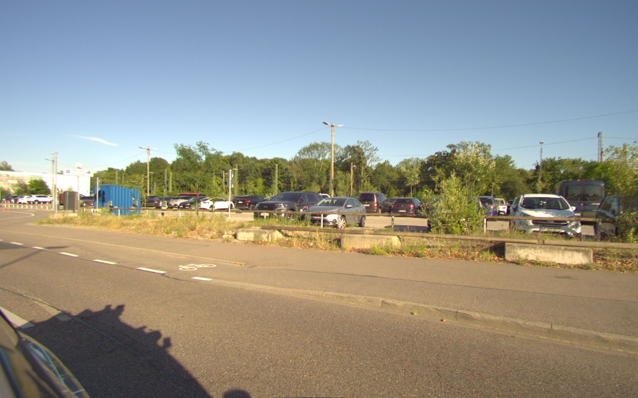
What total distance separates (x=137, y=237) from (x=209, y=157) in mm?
5138

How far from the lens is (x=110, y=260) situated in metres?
8.90

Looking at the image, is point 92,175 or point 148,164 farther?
point 148,164

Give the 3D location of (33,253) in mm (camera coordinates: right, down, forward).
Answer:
(-8440, 1613, 9954)

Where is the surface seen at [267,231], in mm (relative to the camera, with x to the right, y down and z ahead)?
(-1570, 1111, 11288)

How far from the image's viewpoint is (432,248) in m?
9.20

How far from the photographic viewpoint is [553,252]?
7.22 m

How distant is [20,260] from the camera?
28.2 ft

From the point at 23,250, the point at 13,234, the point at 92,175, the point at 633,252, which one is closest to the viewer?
the point at 633,252

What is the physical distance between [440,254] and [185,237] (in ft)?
31.4

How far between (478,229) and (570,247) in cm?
318

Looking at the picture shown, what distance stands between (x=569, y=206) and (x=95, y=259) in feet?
46.2

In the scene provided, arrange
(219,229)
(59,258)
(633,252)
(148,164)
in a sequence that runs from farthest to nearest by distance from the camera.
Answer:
(148,164) > (219,229) > (59,258) > (633,252)

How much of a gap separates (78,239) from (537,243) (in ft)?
51.8

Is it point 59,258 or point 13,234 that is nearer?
point 59,258

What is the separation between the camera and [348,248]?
9.40 m

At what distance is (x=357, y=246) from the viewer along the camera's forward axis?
379 inches

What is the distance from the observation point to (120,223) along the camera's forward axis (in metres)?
17.2

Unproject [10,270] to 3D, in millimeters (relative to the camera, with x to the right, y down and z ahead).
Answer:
(-6621, 1546, 7233)

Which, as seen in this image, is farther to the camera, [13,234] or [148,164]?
[148,164]

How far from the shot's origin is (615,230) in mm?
10259

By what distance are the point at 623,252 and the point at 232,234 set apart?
1125cm

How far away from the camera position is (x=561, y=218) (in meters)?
9.58
